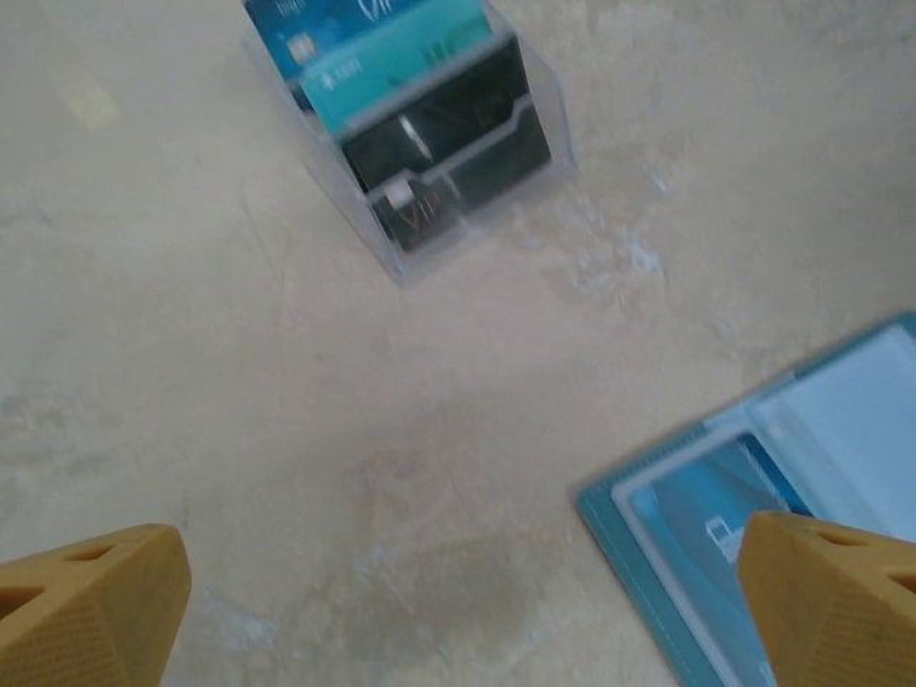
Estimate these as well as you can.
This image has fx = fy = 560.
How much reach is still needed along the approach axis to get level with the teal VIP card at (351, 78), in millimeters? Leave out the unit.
196

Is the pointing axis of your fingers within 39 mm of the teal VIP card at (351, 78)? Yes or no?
No.

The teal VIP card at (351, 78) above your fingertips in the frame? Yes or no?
Yes.

